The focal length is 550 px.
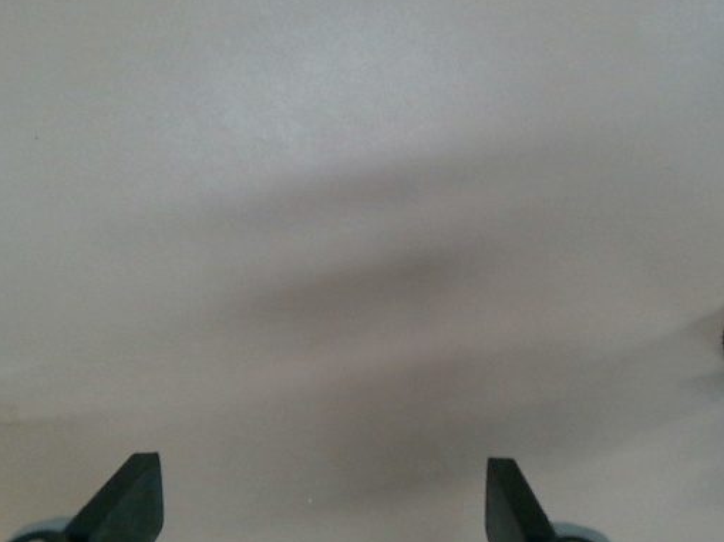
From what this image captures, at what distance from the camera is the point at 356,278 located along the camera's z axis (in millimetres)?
500

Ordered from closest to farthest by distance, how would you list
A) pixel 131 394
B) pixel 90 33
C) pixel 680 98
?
pixel 90 33 < pixel 680 98 < pixel 131 394

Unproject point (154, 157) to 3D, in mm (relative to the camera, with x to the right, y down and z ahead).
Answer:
(-177, -97, 466)

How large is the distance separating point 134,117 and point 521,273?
365 mm

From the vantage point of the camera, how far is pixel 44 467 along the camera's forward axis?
532 mm

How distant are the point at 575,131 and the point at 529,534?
1.413 feet

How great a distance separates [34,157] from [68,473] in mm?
302

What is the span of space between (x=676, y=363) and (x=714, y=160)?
197 millimetres

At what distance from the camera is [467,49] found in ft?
1.498

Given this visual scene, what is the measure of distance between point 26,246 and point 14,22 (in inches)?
7.25

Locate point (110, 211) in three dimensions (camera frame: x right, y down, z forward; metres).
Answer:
(-0.218, -0.052, 0.476)

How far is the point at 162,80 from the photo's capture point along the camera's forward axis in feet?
1.482

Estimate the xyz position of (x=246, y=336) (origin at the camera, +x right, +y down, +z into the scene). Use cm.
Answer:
(-10.6, 6.0, 50.9)

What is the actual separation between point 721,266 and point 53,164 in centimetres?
61.0

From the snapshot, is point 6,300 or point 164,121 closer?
point 164,121

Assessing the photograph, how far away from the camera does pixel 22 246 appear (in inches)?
18.88

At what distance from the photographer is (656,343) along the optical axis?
20.85 inches

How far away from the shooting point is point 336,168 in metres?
0.476

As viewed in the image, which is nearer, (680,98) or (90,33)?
(90,33)

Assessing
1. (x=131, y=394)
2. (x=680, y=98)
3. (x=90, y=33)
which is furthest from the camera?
(x=131, y=394)

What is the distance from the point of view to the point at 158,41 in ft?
1.458

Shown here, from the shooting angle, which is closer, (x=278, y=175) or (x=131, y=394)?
(x=278, y=175)

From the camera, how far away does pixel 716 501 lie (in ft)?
1.895
